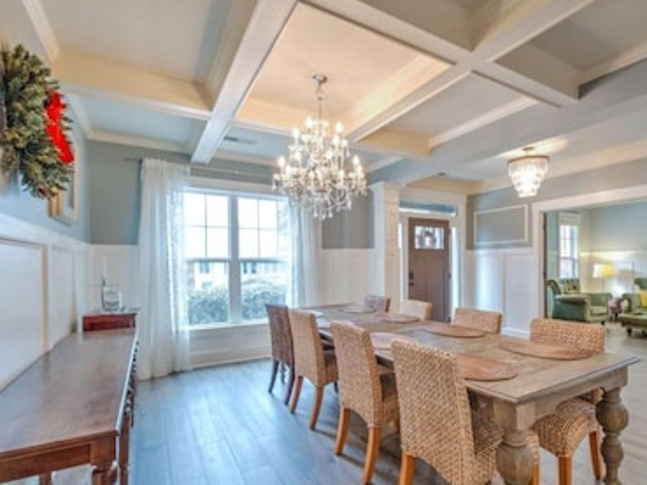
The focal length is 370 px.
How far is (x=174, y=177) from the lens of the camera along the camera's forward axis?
434 centimetres

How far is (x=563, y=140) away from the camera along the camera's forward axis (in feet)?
12.5

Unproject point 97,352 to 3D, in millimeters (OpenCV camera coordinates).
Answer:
(-1236, 640, 2260)

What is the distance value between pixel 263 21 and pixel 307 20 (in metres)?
0.36

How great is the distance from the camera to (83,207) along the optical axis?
12.6ft

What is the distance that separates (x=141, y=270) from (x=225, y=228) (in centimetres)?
104

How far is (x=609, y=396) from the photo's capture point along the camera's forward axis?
159 centimetres

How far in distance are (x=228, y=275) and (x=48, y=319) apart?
248cm

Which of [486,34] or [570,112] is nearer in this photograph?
[486,34]

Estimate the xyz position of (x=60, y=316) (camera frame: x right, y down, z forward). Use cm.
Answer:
(-169, 51, 271)

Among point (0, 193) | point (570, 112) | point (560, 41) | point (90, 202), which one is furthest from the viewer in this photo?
point (90, 202)

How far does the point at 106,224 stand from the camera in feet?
14.0

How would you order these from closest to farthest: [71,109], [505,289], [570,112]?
[570,112] → [71,109] → [505,289]

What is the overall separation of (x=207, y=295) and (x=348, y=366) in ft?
9.52

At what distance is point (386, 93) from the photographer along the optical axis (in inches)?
115

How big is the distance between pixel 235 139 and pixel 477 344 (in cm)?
312

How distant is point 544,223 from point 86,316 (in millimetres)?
5444

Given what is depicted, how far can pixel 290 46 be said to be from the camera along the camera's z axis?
2.44 m

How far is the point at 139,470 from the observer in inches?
90.3

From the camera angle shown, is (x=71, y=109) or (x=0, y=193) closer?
(x=0, y=193)

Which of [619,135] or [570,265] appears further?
[570,265]

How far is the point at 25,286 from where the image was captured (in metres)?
1.98

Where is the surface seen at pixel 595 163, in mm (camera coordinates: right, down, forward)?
(3455, -981, 4356)
